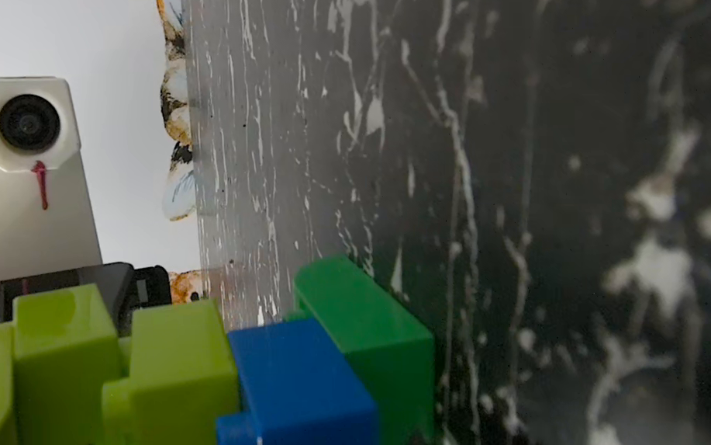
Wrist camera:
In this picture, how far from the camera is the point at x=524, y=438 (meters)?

0.085 meters

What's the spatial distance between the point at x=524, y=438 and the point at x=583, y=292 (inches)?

1.0 inches

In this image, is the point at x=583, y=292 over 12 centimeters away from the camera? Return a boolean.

false

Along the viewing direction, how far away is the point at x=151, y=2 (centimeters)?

60.7 centimeters

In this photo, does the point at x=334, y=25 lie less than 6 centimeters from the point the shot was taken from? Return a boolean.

false

